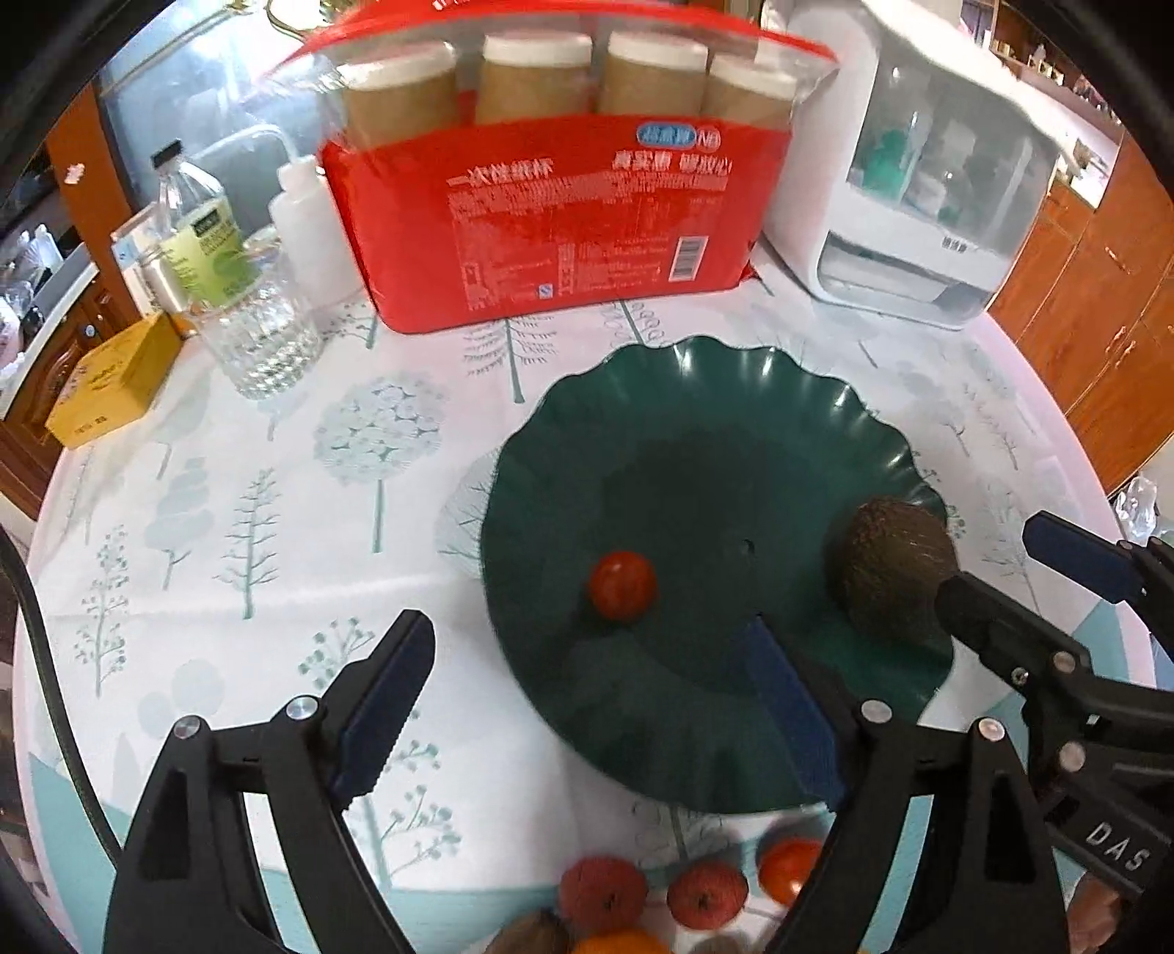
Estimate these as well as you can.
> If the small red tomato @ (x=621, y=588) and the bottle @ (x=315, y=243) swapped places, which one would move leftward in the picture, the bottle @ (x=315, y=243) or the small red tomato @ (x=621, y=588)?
the small red tomato
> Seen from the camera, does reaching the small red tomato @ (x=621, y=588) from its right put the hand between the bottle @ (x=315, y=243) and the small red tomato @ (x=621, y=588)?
no
